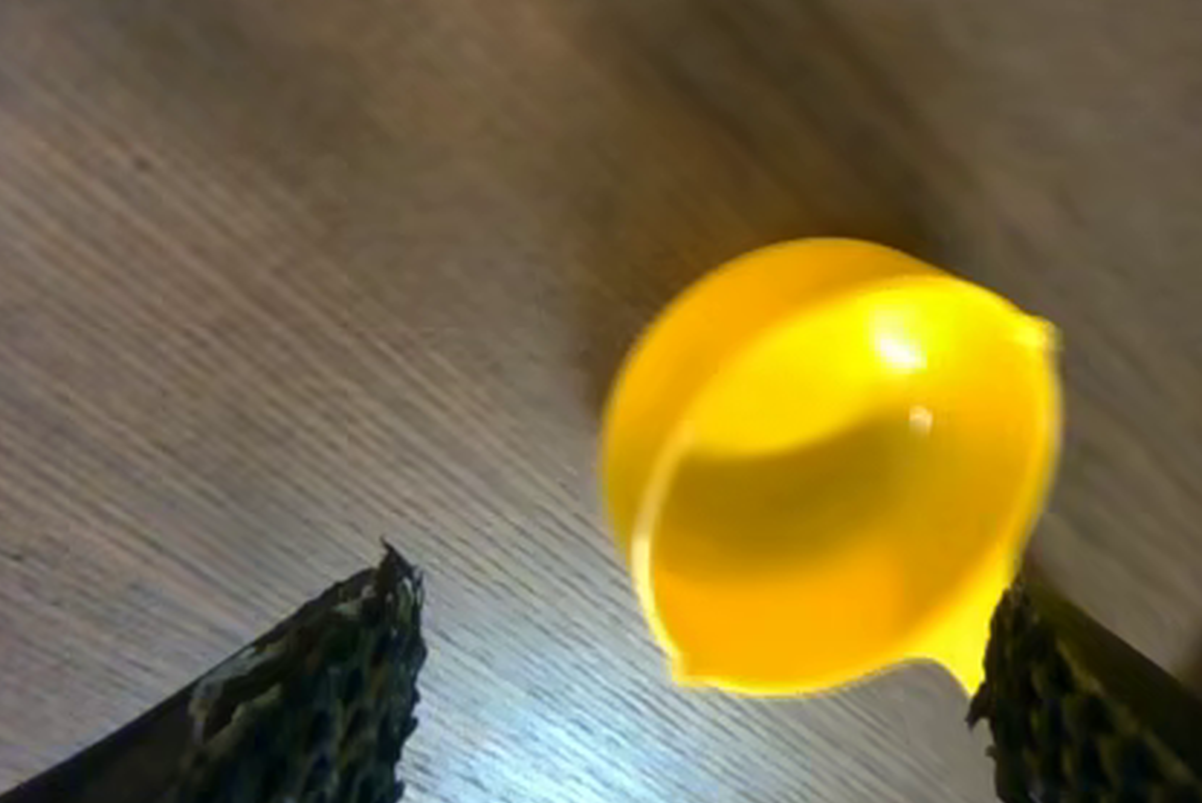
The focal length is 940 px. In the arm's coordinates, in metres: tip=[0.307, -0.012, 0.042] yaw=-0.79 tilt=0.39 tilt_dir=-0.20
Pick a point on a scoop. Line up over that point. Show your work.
Scoop: pixel (829, 421)
Going straight down, the gripper lands at: (641, 504)
Error right in the image ≈ 0.037 m
Error up in the image ≈ -0.002 m
Image right, in the arm's axes = (cos(yaw), sin(yaw)) = (cos(-0.79), sin(-0.79)) = (0.704, -0.710)
Image up, in the arm's axes = (-sin(yaw), cos(yaw)) = (0.710, 0.704)
Move = error right * image right + error up * image up = 0.037 * (0.704, -0.710) + (-0.002) * (0.710, 0.704) = (0.025, -0.028) m
New position = tip + move = (0.307, -0.012) + (0.025, -0.028) = (0.332, -0.040) m
Length of the move = sqrt(0.025^2 + (-0.028)^2) = 0.038 m
Lined up before the move (within 0.02 m)? 0.038 >= 0.02, so no
